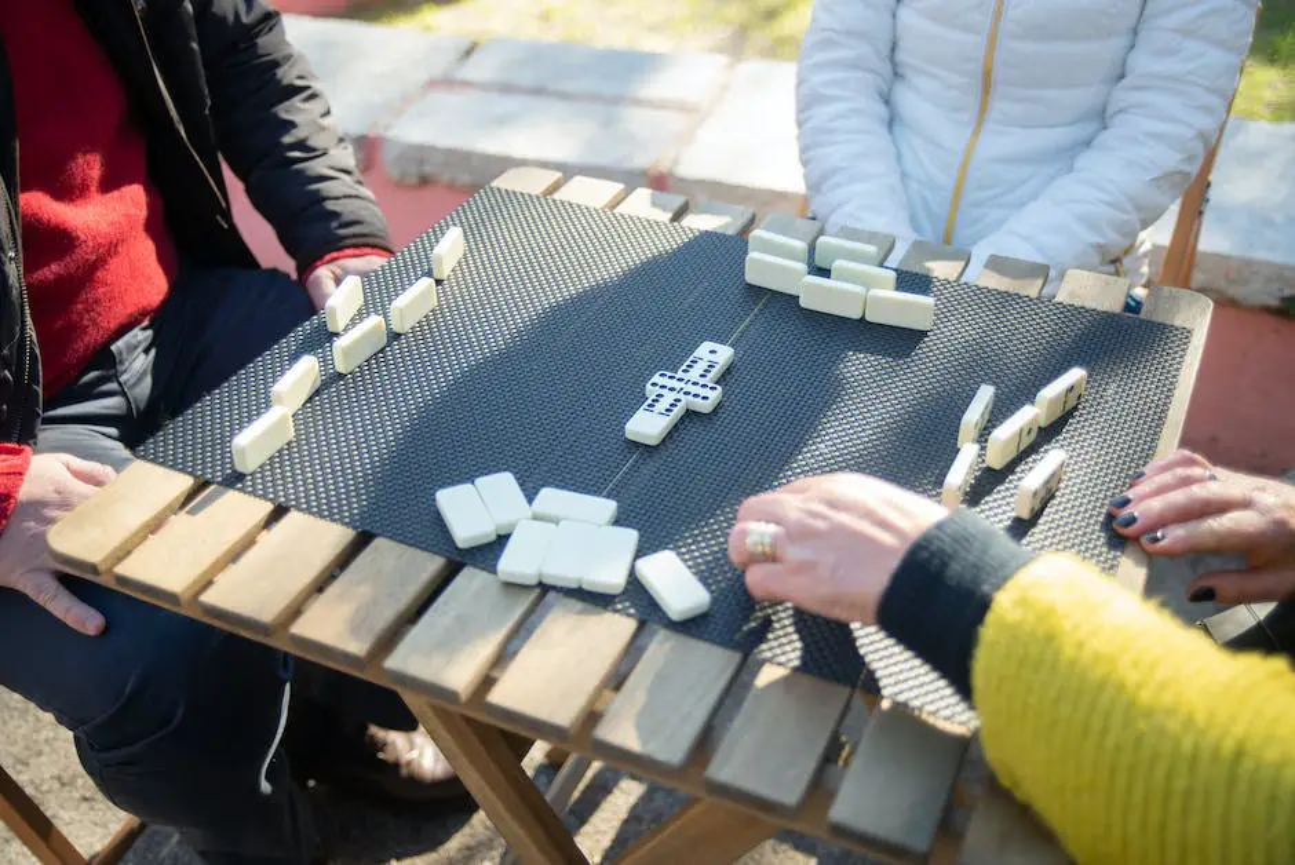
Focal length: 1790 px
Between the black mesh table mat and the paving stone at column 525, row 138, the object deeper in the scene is the paving stone.
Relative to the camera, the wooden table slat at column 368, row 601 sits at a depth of 101.5 centimetres.
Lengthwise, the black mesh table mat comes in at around 64.4 centimetres.
